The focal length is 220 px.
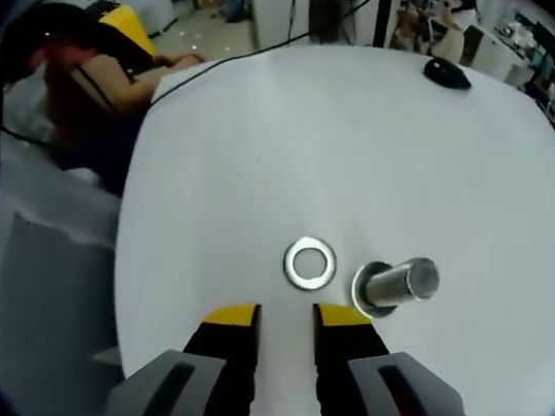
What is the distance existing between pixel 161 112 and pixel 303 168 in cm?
20.0

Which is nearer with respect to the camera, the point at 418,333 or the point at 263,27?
the point at 418,333

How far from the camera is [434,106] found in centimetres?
21.0

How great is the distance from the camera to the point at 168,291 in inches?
5.54

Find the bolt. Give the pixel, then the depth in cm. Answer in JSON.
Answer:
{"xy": [400, 283], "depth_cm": 7.8}

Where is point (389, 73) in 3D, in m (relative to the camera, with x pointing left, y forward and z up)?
(-0.160, 0.242, 0.193)

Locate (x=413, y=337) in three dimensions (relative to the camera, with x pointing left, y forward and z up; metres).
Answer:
(-0.096, 0.113, -0.091)

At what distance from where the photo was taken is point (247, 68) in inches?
10.12

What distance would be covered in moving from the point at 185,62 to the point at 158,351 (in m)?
0.675

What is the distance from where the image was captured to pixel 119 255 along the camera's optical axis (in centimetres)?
15.6

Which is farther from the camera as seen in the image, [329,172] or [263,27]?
[263,27]

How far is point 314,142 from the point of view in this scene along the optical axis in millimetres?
188

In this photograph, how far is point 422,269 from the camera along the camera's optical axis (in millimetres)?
72

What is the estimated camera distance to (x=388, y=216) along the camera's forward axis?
0.154 m

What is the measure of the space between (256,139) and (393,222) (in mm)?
138

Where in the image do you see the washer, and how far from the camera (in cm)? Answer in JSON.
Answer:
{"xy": [311, 262], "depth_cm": 14.4}

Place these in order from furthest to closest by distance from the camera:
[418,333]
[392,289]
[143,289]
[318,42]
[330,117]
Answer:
[318,42] > [330,117] > [143,289] > [418,333] > [392,289]

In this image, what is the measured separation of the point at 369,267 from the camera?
0.418 ft

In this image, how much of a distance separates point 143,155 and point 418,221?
27.4cm
